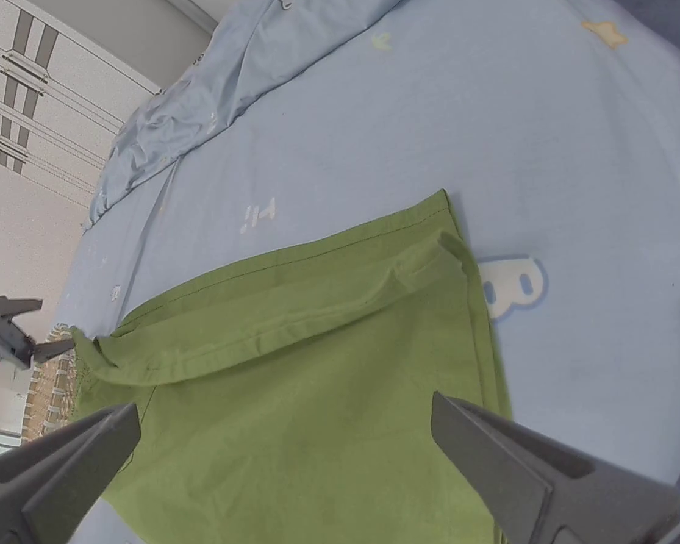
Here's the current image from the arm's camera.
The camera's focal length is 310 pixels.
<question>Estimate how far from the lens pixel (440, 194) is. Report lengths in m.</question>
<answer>Roughly 0.195 m.</answer>
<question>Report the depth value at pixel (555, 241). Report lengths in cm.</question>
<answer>The depth is 15.2 cm.</answer>
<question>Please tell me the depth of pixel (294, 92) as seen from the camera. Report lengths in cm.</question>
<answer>Its depth is about 36.6 cm.</answer>
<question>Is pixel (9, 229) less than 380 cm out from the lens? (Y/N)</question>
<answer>Y.</answer>
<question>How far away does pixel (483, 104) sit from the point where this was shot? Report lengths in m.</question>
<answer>The camera is 0.201 m from pixel (483, 104).</answer>
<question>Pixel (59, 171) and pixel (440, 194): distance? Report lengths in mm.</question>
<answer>That's roughly 2275 mm.</answer>
